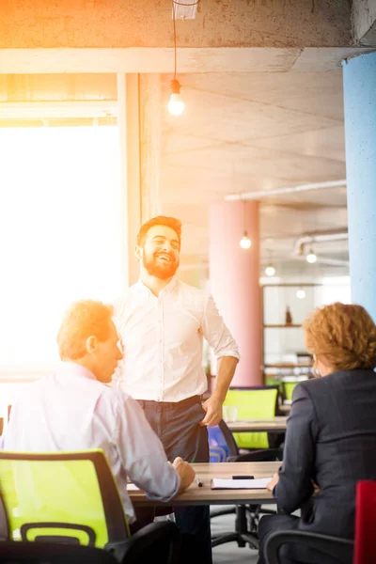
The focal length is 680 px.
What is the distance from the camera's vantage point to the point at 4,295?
4875 mm

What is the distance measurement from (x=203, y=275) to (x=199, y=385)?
18168mm

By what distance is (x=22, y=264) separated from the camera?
488 cm

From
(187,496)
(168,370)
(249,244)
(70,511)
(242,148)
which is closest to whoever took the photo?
(70,511)

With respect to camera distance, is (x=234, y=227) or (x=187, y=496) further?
(x=234, y=227)

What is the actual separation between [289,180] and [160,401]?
7214 millimetres

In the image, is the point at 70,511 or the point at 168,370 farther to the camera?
the point at 168,370

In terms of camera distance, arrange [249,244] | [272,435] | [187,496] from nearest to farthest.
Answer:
[187,496] → [272,435] → [249,244]

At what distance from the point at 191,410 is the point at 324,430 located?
1205mm

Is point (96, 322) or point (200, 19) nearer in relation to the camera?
point (96, 322)

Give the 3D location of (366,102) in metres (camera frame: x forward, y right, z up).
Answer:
(4.53, 1.19, 1.19)

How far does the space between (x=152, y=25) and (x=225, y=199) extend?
22.4 feet

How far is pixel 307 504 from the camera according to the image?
91.4 inches

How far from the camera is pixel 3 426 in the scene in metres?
3.17

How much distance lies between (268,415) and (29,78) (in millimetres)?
3791

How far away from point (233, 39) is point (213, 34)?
132mm

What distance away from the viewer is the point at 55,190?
4.92m

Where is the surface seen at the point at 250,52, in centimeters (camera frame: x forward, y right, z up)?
(444, 41, 150)

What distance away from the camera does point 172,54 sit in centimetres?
440

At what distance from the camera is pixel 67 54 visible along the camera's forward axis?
4.38 metres

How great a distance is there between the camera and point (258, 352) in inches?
441

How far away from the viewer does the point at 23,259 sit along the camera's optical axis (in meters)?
4.88

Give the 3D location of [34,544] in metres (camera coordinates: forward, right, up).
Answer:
(1.83, -0.41, -0.71)
